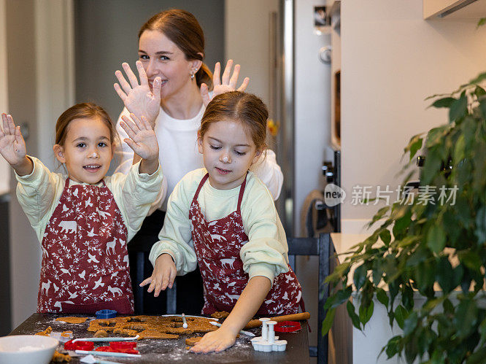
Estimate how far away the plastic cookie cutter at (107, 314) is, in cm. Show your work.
Edges: (95, 314), (116, 314)
Physical span across the view ≈ 5.2 cm
Apparent span = 116 − 95 = 21 px
Focal length ≈ 1360 px
Distance = focal length × physical span / apparent span = 1360 × 5.2 / 21 = 336.8 cm
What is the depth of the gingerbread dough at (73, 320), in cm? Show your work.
Edges: (56, 318), (86, 320)
Physical span across the view ≈ 7.2 cm
Apparent span = √((86 − 56)² + (320 − 318)²) = 30 px
Distance = focal length × physical span / apparent span = 1360 × 7.2 / 30 = 326.4 cm
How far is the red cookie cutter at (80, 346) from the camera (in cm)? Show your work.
Edges: (63, 345), (94, 346)
Physical span across the view ≈ 6.7 cm
Apparent span = √((94 − 63)² + (346 − 345)²) = 31 px
Distance = focal length × physical span / apparent span = 1360 × 6.7 / 31 = 293.9 cm
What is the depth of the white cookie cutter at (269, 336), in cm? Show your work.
Edges: (251, 341), (286, 341)
Physical span across the view ≈ 7.9 cm
Apparent span = 286 − 251 = 35 px
Distance = focal length × physical span / apparent span = 1360 × 7.9 / 35 = 307.0 cm
